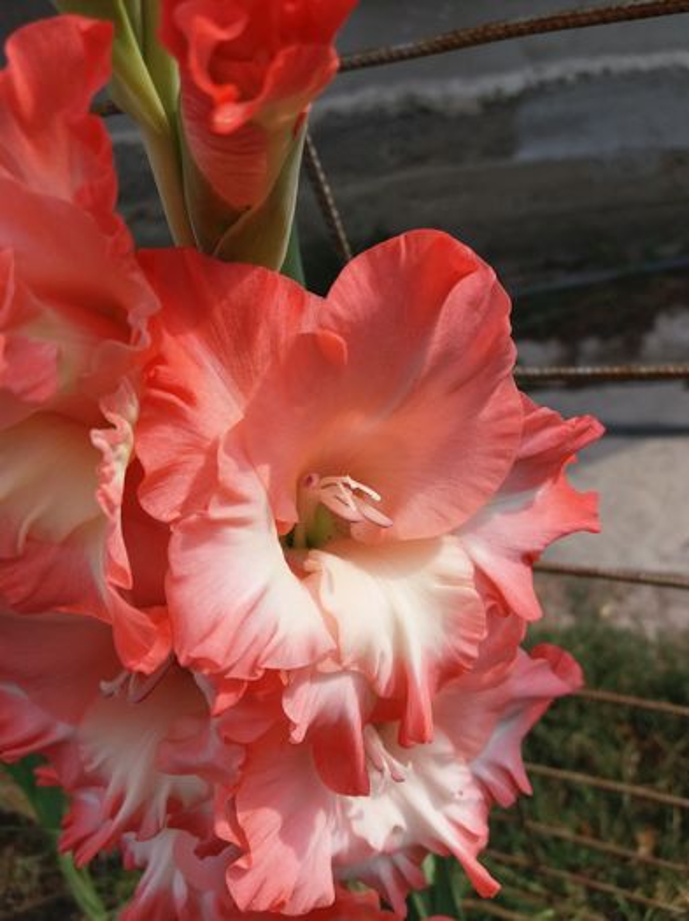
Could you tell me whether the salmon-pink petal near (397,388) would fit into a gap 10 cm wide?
Yep.

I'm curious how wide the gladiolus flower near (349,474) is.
About 10.4 cm.

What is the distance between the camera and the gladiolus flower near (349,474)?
About 43.6 cm.

